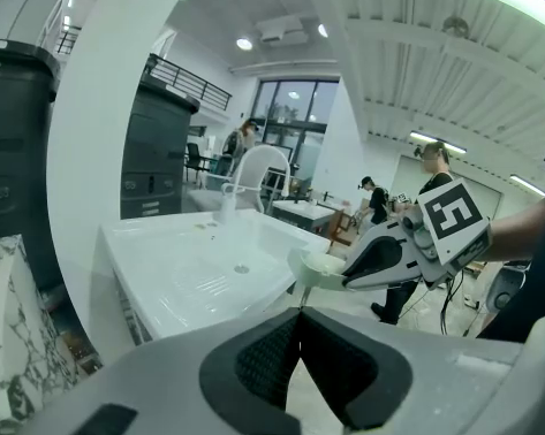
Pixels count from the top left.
**Is the point at (267, 218) nearer to the camera than the point at (278, 317), or the other way round?**
point at (278, 317)

**Distance of the point at (355, 198) from the lens in m? Round it. Digits only.**
4.6

**Quick one: depth of the point at (195, 81) in m? Round it. Digits only.**
5.1

**camera to the point at (332, 163) distance pls
Use m. Round it. Digits only.**
4.9

**How much farther than the point at (439, 274) is the point at (405, 315) from the camera in m? Round it. Digits only.**
1.3

